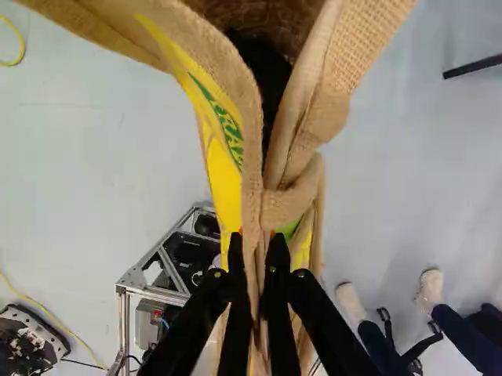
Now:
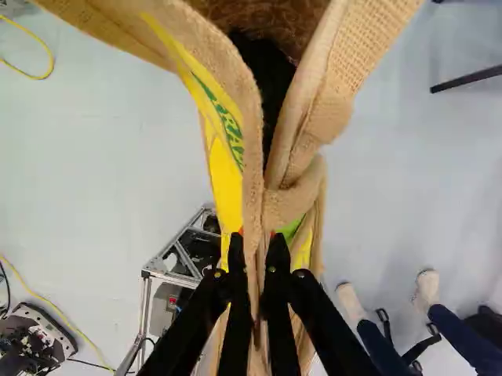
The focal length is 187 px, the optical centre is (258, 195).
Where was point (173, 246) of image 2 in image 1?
[156, 253]
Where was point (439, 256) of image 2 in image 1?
[444, 255]
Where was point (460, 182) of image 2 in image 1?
[470, 178]
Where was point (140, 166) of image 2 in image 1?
[124, 161]
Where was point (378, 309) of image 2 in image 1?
[379, 309]
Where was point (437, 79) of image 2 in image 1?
[451, 63]
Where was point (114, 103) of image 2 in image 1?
[93, 91]
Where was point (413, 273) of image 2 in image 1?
[417, 273]
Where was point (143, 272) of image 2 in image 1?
[118, 288]
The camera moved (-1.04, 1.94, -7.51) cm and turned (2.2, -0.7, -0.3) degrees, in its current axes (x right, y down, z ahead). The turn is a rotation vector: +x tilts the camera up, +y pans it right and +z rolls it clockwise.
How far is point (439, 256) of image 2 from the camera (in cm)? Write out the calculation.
In image 1: (444, 255)
Lens distortion: small
With the camera's turn undone = (444, 255) rotated by (-2.2, 0.7, 0.3) degrees = (451, 265)
Shift in x = 451 - 439 = 12 px
Pixels from centre = 451 - 258 = 193 px
Depth = (focal length × move right - pixels from centre × move ahead) / shift = (187 × (-1.04) - 193 × (-7.51)) / 12 = (-194.48 - (-1449.43)) / 12 = 1254.95 / 12 = 104.6 cm
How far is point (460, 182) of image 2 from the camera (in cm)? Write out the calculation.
In image 1: (470, 178)
Lens distortion: too large to triangulate
Depth ≈ 93.3 cm
